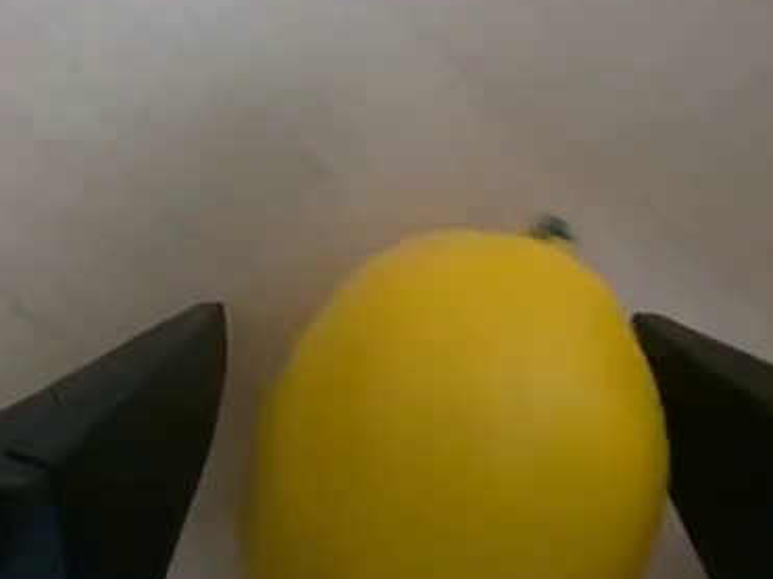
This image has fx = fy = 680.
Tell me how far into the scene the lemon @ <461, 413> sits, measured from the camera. I'd estimate 2.9 in.
